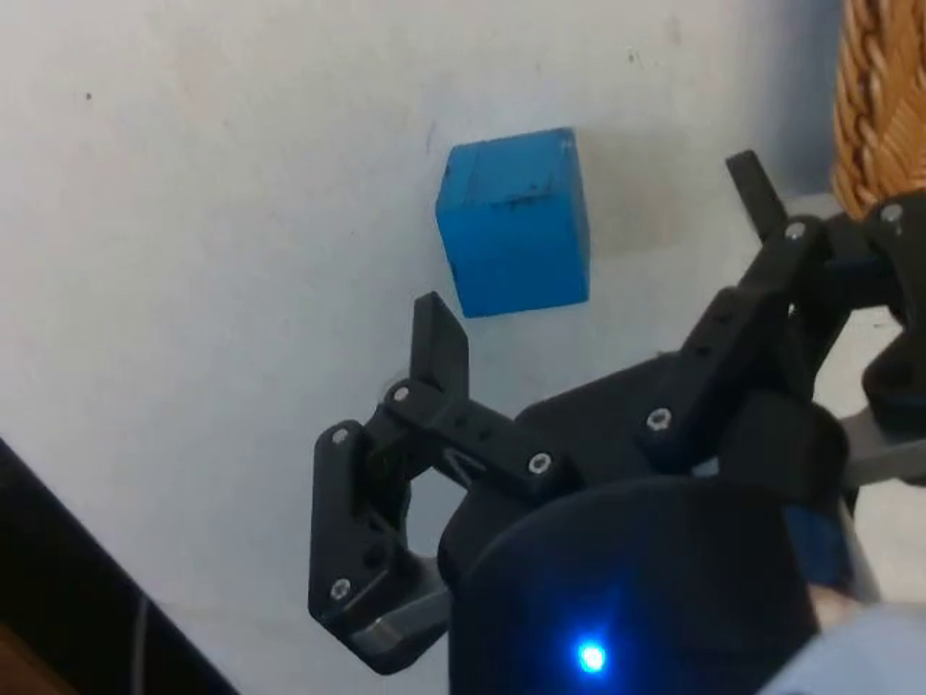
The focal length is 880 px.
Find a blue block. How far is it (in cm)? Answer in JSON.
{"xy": [515, 217], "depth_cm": 31.0}
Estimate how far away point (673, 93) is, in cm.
32.7
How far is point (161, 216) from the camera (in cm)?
38.8
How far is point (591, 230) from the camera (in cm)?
36.7
